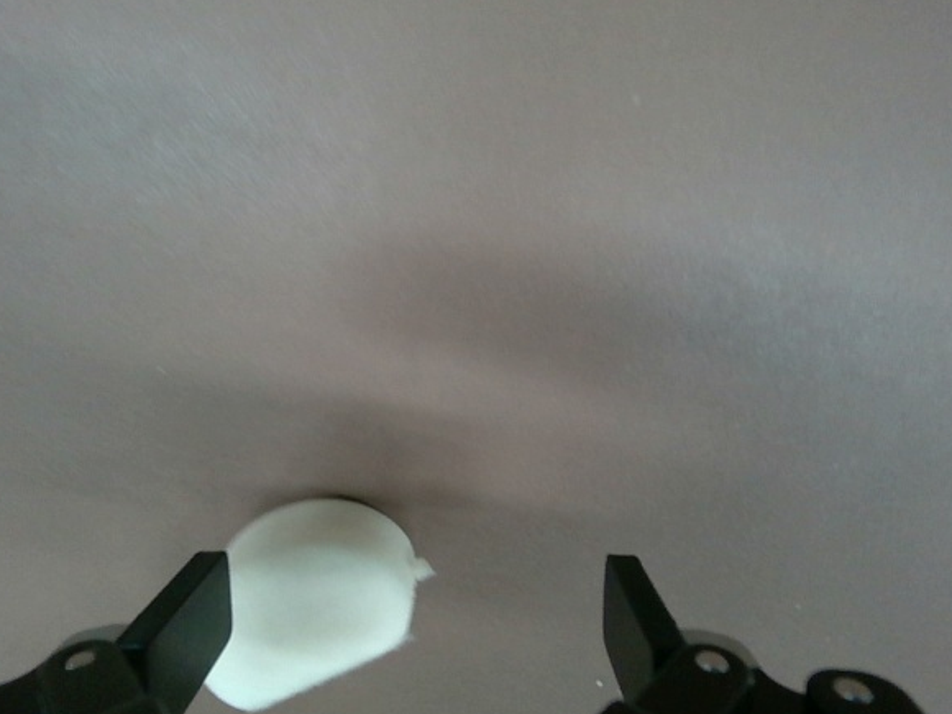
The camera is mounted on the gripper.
[request] In the wrist camera image, what side-to-side and up-down translation aligns the tool tip with the bun at (320, 599), in m? Number only. Count left and down as positive.
[reply] +0.026, +0.004
